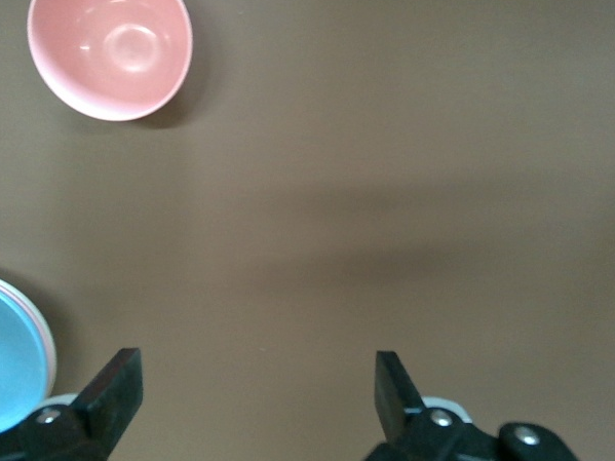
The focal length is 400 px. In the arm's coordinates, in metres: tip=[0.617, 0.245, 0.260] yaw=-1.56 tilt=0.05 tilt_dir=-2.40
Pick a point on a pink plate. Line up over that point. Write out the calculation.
Pink plate: pixel (45, 330)
Spot straight below the gripper: (268, 233)
Offset right in the picture ≈ -0.234 m
Offset up in the picture ≈ -0.094 m
Picture right, in the arm's axes = (cos(yaw), sin(yaw)) = (cos(-1.56), sin(-1.56)) = (0.011, -1.000)
Picture up, in the arm's axes = (-sin(yaw), cos(yaw)) = (1.000, 0.011)
Move = offset right × picture right + offset up × picture up = -0.234 × (0.011, -1.000) + (-0.094) × (1.000, 0.011) = (-0.097, 0.233) m
New position = tip + move = (0.617, 0.245) + (-0.097, 0.233) = (0.520, 0.478) m
Length of the move = √((-0.097)² + 0.233²) = 0.252 m
Lined up before moving (within 0.02 m)? 0.252 ≥ 0.02, so no
